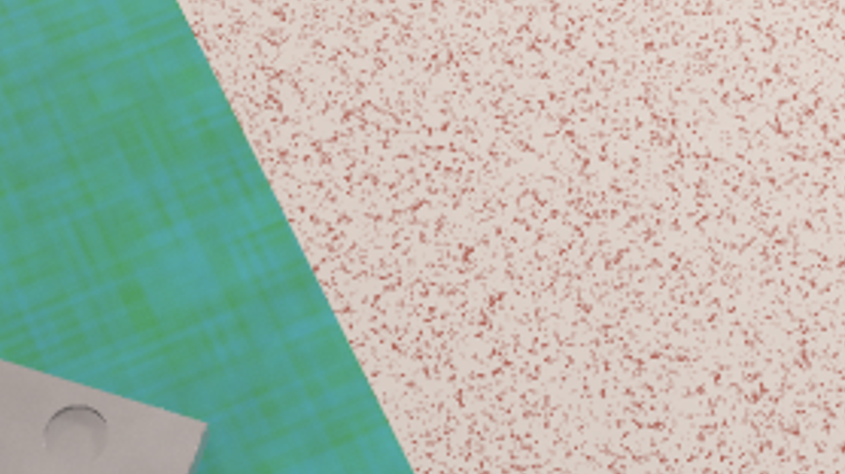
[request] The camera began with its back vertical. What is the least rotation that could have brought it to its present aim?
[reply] 64°.
